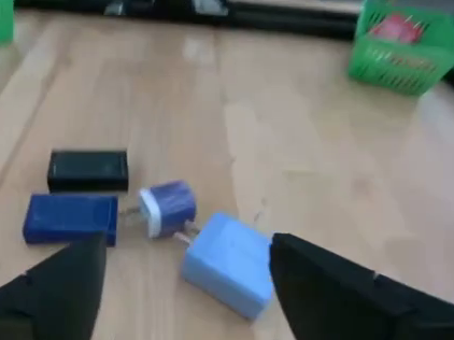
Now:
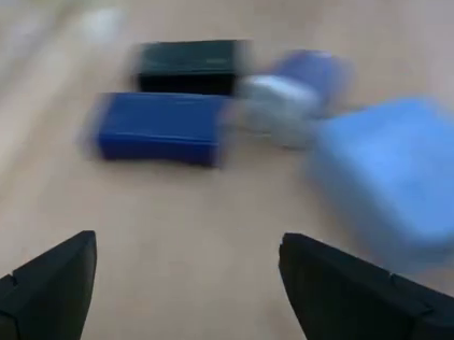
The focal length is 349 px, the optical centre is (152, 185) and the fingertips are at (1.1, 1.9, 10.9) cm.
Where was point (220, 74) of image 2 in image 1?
[111, 180]
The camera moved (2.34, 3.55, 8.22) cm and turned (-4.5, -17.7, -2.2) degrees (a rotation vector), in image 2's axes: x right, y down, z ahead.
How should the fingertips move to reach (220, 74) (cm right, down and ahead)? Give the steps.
Same point in image 1: (111, 180)
Lens distortion: small
Corrected for the turn = (111, 180) rotated by (4.5, 17.7, 2.2) degrees = (221, 153)
Shift in y = 153 - 74 = 79 px
Pixels from centre = 153 - 185 = -32 px
Depth = (focal length * move down - pixels from centre * move ahead) / shift = (349 * 3.55 - (-32) * 8.22) / 79 = (1238.95 - (-263.04)) / 79 = 1501.99 / 79 = 19.0 cm
Right of the camera = (x - centre x) * depth / focal length = (220 - 152) * 19.0 / 349 = 3.7 cm
Down from the camera = (y - centre y) * depth / focal length = (74 - 185) * 19.0 / 349 = -6.0 cm
Offset = (right, down, depth) - fingertips = (3.7, -6.0, 19.0) - (1.1, 1.9, 10.9) = (2.6, -7.9, 8.1) cm
Between the fingers? no
